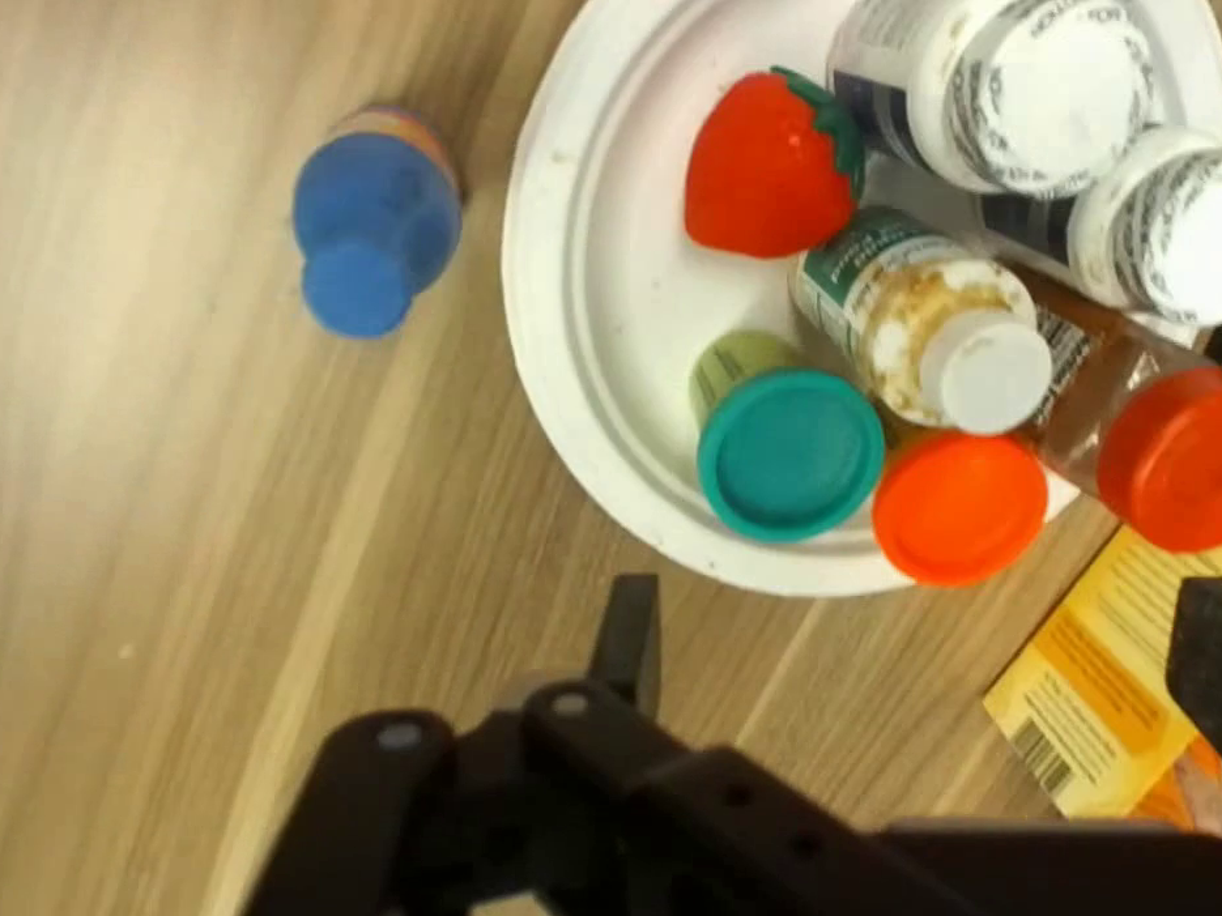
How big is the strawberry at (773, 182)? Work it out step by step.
Actual size ≈ 4.4 cm
Edges: (758, 256), (797, 74)
Size in pixels = √((797 − 758)² + (256 − 74)²) = 186 px
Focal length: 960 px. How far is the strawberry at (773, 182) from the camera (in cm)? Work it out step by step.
Depth = focal length × actual size / size in pixels = 960 × 4.4 / 186 = 22.7 cm
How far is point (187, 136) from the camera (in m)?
0.235
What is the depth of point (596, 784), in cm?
10.0
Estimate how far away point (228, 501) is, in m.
0.280
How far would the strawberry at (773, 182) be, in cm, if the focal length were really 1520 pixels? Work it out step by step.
Depth = focal length × actual size / size in pixels = 1520 × 4.4 / 186 = 36.0 cm
